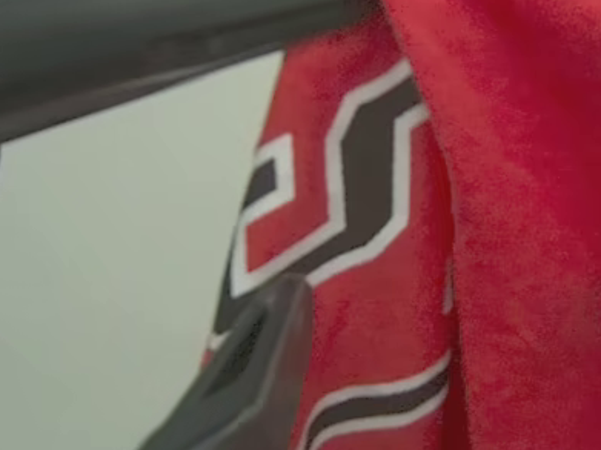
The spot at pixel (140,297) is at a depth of 670 mm.
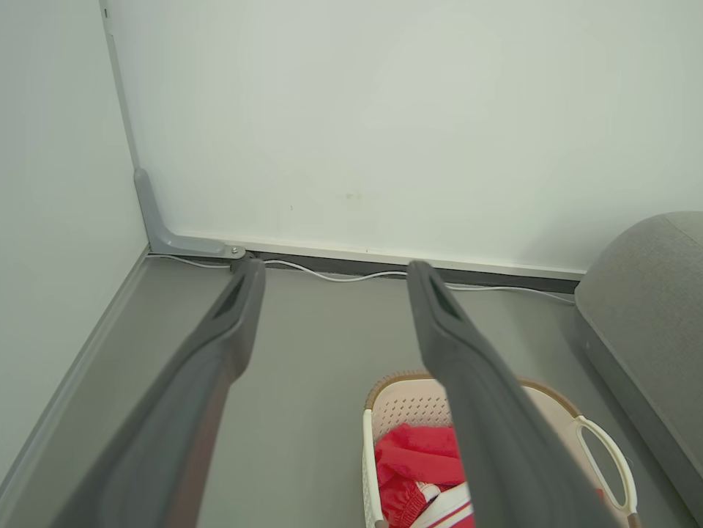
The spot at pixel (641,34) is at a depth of 517 mm.
